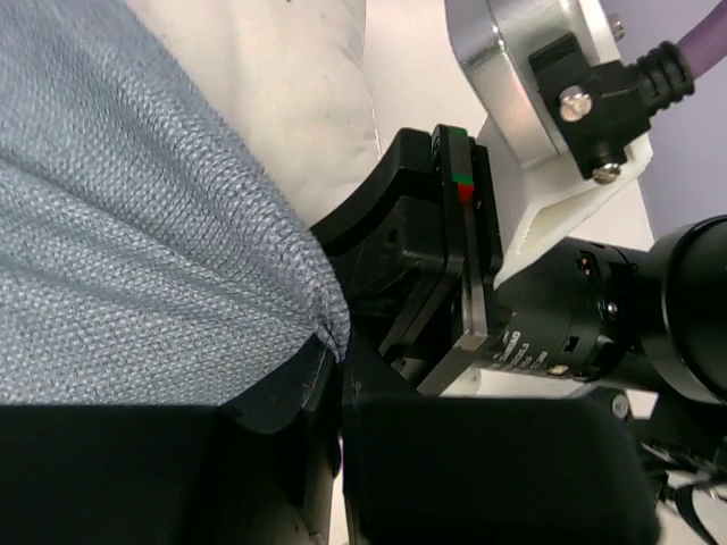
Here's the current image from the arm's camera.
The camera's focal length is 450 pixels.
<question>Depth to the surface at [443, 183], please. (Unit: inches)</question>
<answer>5.1 in.</answer>
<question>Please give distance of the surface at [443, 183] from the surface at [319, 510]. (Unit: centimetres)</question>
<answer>9.1 cm.</answer>
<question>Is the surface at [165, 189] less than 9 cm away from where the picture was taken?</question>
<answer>No.</answer>
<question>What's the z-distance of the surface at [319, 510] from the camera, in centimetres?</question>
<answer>7.8 cm.</answer>
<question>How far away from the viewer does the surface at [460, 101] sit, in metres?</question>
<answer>0.476 m.</answer>
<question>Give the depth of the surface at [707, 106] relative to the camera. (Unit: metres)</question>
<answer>0.535 m.</answer>
